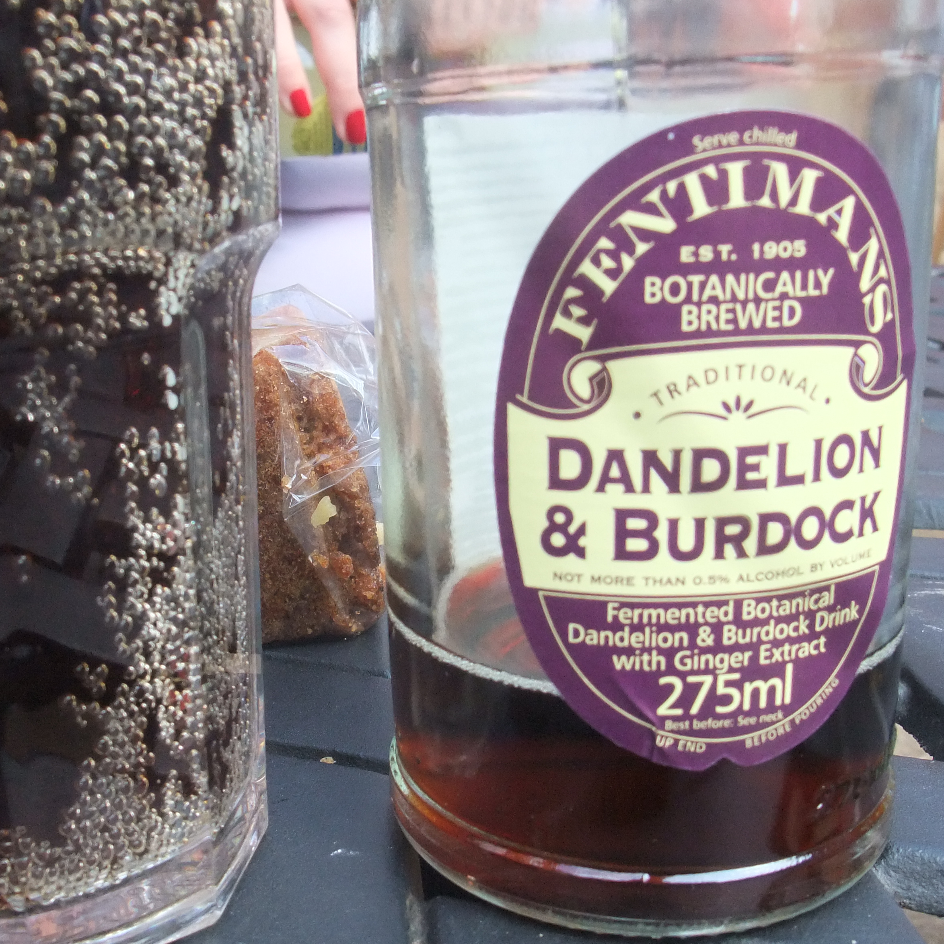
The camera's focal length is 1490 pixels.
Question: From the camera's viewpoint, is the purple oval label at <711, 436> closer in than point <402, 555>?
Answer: yes

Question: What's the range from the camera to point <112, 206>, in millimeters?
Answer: Its depth is about 166 millimeters.

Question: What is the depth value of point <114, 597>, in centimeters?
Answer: I'd say 18.1 centimeters.

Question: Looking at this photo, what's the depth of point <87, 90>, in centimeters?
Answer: About 16.0 centimeters.

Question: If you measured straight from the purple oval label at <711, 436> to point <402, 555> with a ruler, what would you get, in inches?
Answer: It's about 2.0 inches.

